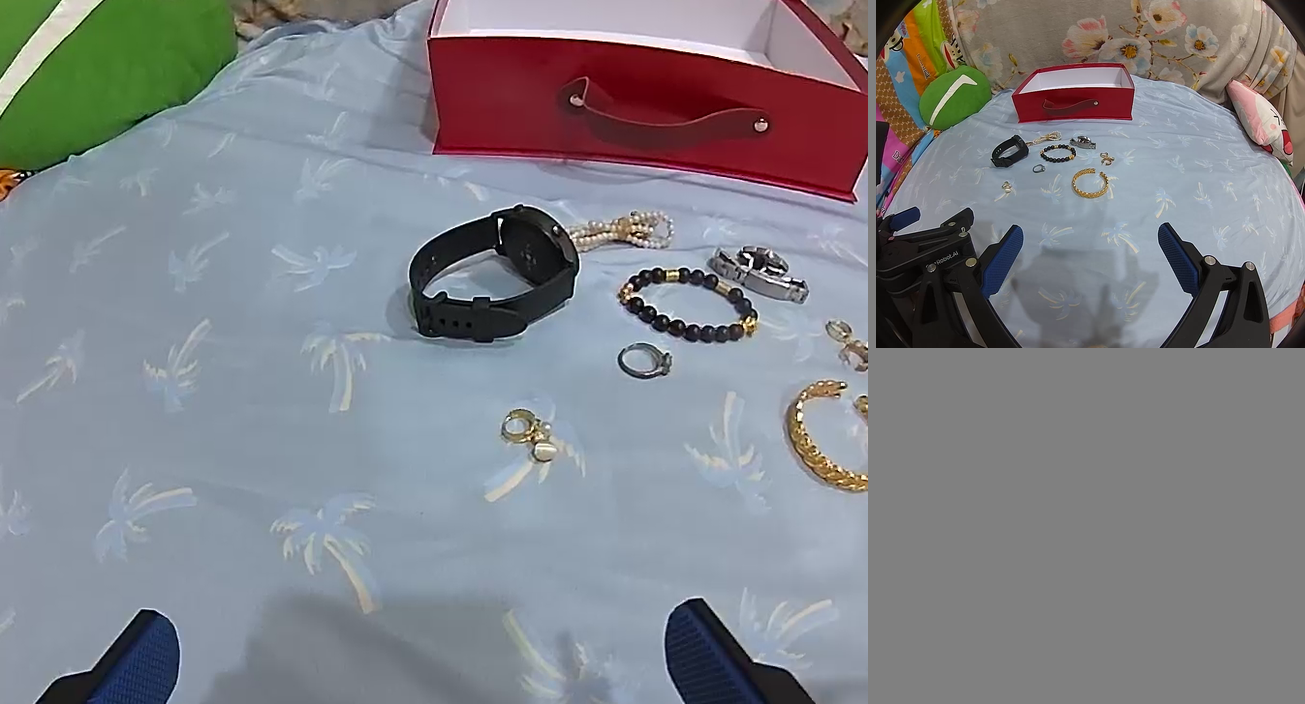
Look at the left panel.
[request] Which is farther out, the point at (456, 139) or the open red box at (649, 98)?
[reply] point at (456, 139)
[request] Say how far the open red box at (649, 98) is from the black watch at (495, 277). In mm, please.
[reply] 174
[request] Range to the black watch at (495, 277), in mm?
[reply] 310
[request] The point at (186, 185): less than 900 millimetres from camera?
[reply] Yes.
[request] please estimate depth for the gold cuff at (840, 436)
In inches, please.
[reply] 9.0
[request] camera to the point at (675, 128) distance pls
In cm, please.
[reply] 33.1
